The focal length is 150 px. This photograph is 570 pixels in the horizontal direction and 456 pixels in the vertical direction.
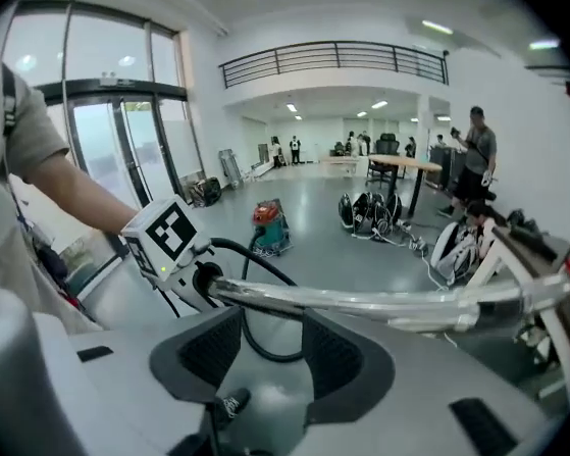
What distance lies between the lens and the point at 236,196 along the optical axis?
3.55 meters

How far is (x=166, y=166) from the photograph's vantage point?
8.075 feet

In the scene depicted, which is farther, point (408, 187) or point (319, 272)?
point (408, 187)

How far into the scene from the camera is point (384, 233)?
1596 mm

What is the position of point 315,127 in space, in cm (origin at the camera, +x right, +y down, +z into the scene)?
(152.1, -477.4, 663.5)

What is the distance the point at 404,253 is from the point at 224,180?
4229 millimetres

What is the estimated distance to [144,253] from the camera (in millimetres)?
125

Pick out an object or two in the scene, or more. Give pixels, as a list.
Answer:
- wand (355, 304)

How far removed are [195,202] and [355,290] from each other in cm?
344.7

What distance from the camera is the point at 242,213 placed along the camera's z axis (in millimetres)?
2557

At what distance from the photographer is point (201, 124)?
2928 mm

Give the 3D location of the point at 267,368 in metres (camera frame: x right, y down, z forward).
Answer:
(-0.078, 0.775, 0.663)

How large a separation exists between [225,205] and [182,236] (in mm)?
3139

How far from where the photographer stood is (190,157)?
307.3 centimetres

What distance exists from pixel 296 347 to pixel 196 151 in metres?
4.21

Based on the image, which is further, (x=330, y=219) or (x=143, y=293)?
(x=330, y=219)

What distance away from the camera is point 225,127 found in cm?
386.2

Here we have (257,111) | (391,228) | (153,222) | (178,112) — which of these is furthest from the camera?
(257,111)
